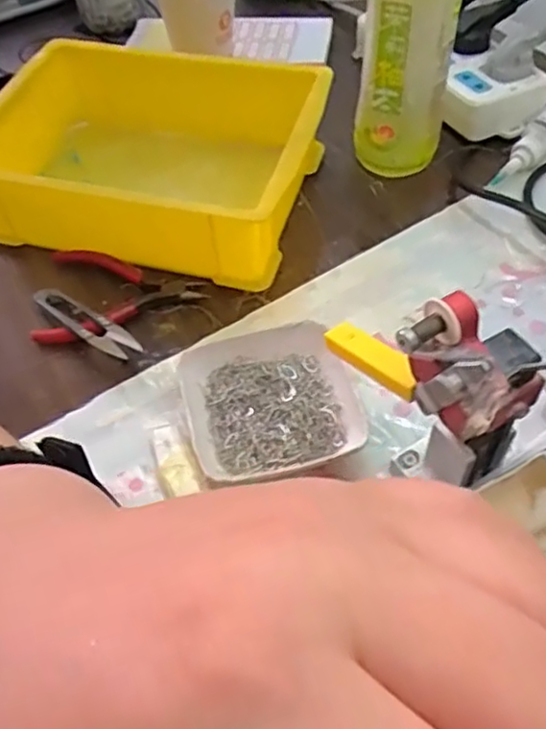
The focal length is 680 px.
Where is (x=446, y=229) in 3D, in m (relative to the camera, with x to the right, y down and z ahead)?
(0.129, -0.101, 0.507)

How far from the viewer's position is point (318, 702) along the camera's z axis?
84 millimetres

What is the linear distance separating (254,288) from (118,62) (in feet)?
0.77

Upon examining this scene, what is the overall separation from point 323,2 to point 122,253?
431mm

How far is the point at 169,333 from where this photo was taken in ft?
1.50

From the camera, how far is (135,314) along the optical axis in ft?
1.52

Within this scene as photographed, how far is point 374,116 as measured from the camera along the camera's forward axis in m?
0.51

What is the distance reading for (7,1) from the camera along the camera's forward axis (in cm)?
70.4

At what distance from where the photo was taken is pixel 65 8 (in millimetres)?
703

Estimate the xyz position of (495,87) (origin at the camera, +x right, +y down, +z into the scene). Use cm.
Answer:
(17.6, -21.9, 54.0)

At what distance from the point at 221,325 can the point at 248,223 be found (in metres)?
0.07

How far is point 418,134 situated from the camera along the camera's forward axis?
1.708ft

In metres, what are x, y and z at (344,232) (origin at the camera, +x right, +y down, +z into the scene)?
(0.054, -0.101, 0.519)

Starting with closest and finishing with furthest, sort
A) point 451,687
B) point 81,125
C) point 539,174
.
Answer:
point 451,687 < point 539,174 < point 81,125

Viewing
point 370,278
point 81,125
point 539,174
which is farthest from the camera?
point 81,125

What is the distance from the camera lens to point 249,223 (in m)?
0.42

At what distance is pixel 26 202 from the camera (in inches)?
18.29

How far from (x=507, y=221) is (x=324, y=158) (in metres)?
0.16

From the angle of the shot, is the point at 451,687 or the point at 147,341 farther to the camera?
the point at 147,341

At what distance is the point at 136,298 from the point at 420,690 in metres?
0.40

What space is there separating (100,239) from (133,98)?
0.18 metres

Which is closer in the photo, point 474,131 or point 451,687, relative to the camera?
point 451,687
